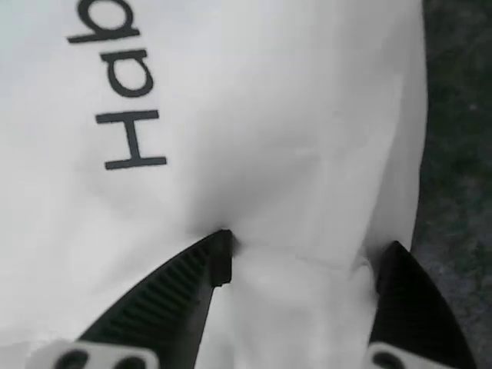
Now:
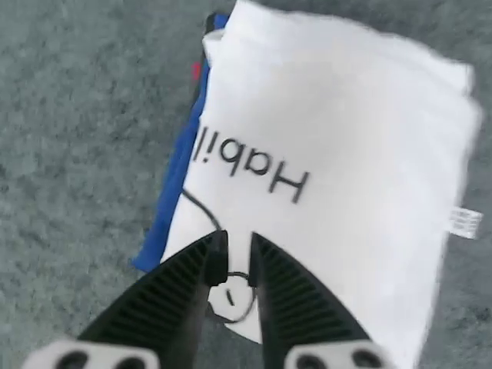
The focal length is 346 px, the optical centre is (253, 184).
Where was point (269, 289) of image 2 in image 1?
on the gripper
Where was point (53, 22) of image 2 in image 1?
out of view
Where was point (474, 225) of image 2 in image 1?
out of view
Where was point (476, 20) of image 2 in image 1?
out of view
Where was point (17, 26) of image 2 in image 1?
out of view
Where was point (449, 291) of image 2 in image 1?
out of view
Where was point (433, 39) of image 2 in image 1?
out of view
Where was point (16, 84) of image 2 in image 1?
out of view
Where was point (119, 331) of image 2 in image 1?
on the gripper
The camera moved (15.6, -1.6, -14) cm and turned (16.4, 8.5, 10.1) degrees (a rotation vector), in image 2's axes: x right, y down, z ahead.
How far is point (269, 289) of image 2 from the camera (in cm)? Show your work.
In image 1: it moves with the camera, so can't triangulate
Depth by eye ≈ 10.0 cm
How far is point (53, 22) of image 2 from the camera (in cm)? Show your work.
In image 1: out of view, so can't triangulate
Depth by eye ≈ 26.1 cm
